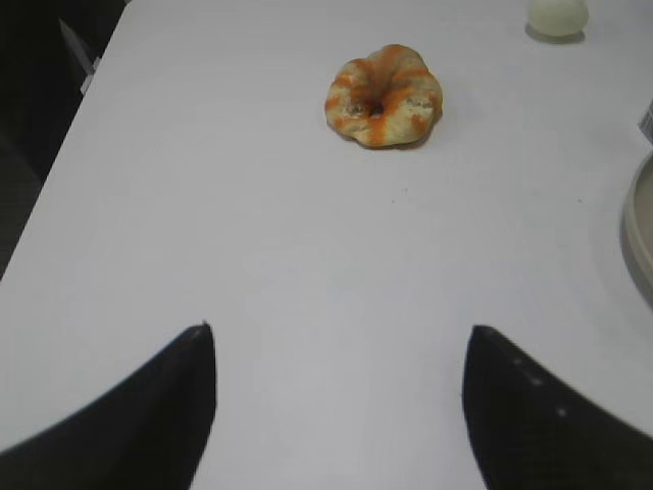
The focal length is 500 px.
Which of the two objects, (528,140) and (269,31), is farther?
(269,31)

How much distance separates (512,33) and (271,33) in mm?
260

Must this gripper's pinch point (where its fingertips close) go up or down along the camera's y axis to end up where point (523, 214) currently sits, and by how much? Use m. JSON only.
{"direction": "up", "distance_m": 0.045}

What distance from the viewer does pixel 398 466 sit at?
293 mm

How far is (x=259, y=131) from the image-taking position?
469 mm

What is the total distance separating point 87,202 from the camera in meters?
0.43

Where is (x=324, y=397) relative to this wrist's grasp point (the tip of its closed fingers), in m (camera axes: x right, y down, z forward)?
(-0.005, 0.073, 0.198)

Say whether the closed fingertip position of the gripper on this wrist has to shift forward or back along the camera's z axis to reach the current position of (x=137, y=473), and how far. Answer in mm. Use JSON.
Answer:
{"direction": "back", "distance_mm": 42}

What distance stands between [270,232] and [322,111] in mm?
148

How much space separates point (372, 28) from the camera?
559 mm

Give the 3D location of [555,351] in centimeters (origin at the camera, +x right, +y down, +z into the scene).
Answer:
(14.6, 7.8, 32.6)

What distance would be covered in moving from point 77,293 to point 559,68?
0.47 m

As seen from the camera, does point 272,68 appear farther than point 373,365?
Yes

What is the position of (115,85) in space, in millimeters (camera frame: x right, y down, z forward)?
(-221, -151, 522)

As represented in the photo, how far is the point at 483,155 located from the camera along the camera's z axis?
43.0 cm

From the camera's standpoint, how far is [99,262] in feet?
1.28

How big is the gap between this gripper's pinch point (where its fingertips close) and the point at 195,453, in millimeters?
36

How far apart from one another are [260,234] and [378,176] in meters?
0.11

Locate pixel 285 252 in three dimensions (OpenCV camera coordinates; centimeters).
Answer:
(-3.4, 1.7, 38.5)

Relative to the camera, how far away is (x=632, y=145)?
16.76 inches

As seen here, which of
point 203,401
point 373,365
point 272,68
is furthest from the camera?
point 272,68

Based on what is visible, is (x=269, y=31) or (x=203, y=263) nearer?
(x=203, y=263)

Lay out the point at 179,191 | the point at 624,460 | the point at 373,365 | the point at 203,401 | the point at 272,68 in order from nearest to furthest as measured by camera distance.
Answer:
1. the point at 624,460
2. the point at 203,401
3. the point at 373,365
4. the point at 179,191
5. the point at 272,68

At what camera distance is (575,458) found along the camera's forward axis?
0.07 m

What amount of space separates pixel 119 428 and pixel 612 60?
556 millimetres

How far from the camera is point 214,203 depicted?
0.42 meters

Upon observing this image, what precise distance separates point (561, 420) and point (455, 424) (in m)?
0.25
